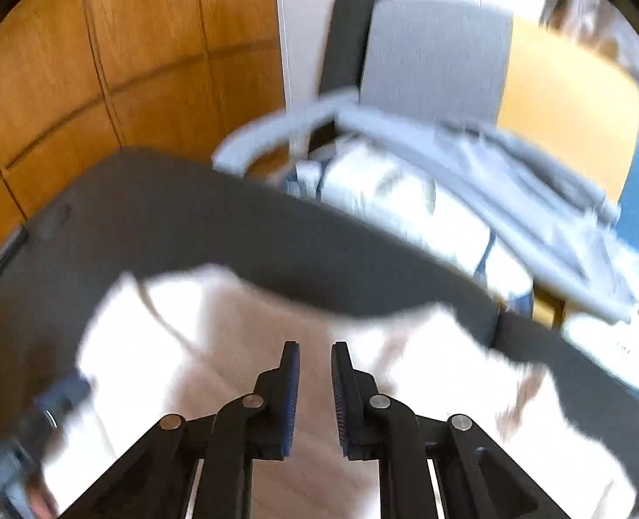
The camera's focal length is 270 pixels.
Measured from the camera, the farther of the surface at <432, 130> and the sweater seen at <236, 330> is the surface at <432, 130>.
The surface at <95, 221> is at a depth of 29 centimetres.
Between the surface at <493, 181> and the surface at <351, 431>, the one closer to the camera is the surface at <351, 431>.
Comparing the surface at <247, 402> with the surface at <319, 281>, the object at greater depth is the surface at <319, 281>.
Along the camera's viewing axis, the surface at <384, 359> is 15 centimetres out.
